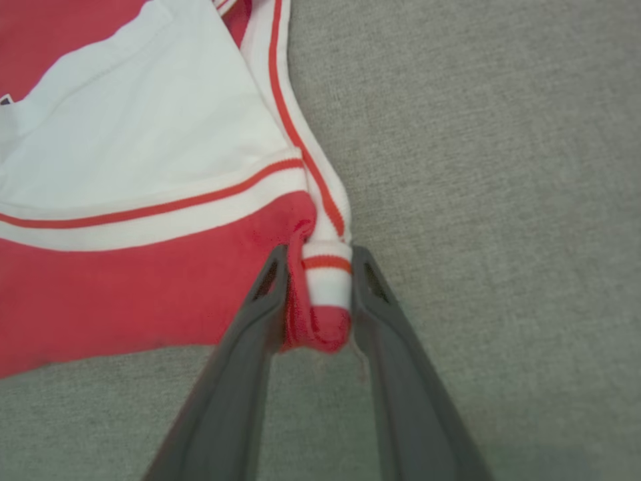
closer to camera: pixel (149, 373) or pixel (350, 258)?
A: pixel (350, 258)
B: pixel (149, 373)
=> A
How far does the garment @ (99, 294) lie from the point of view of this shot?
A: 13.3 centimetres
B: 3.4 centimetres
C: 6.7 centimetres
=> A
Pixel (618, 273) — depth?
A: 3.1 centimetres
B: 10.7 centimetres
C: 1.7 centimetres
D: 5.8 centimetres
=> B
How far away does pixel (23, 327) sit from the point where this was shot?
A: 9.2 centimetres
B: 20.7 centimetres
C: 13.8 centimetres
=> C
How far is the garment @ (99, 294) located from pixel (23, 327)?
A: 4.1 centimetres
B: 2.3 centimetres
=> A
